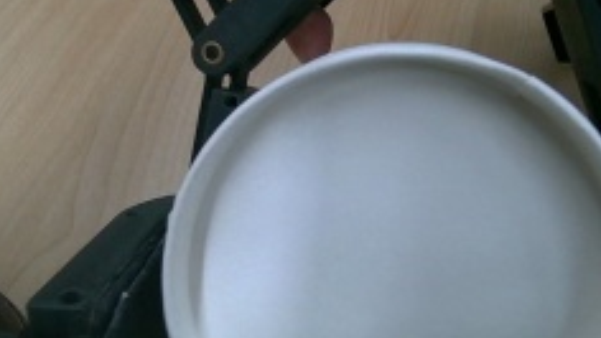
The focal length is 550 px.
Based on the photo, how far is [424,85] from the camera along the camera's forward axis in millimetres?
66

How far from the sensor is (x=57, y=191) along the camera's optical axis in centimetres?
26.7

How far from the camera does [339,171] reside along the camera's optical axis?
0.069 metres

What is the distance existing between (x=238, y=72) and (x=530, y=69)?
0.833 ft

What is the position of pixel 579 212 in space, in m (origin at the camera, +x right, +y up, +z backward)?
(0.034, -0.005, -0.065)

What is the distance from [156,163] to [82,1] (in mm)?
122

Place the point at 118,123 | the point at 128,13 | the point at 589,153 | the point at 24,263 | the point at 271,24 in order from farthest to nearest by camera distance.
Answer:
the point at 128,13 → the point at 118,123 → the point at 24,263 → the point at 271,24 → the point at 589,153

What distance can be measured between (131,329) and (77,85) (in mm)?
254

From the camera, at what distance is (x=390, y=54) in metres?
0.064

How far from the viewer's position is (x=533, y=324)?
0.219 feet

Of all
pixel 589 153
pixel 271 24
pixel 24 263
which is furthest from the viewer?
pixel 24 263

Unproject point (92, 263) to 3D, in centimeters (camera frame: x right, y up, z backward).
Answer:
(-2.8, -1.3, -7.6)

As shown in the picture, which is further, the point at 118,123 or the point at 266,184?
the point at 118,123

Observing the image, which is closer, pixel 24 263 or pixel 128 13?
pixel 24 263

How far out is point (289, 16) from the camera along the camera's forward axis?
0.119 meters

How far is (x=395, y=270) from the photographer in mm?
69

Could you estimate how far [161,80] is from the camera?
0.305 meters

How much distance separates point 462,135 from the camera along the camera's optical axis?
0.217ft

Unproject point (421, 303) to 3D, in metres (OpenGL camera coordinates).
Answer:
(0.015, -0.017, -0.069)

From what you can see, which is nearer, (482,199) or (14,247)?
(482,199)

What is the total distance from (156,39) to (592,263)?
29.2 cm
